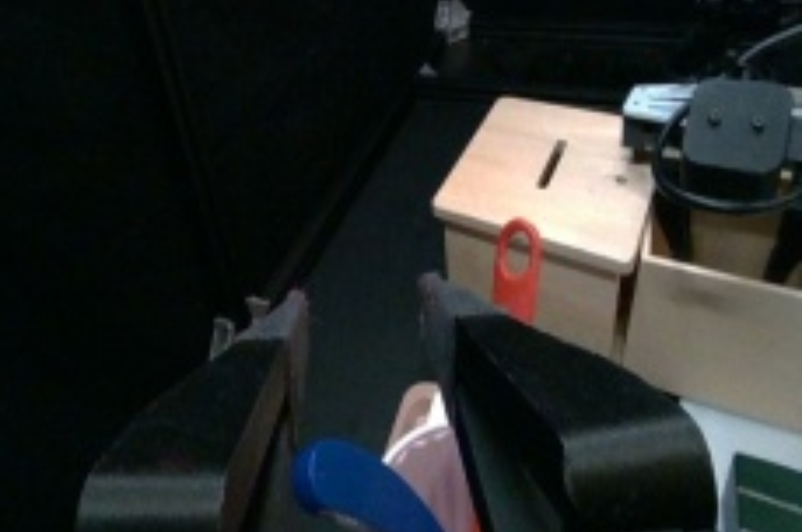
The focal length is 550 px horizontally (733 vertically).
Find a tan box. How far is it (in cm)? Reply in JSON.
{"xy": [562, 169], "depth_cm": 41.1}
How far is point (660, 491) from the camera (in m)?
0.071
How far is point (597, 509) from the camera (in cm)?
7.1
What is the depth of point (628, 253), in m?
0.346
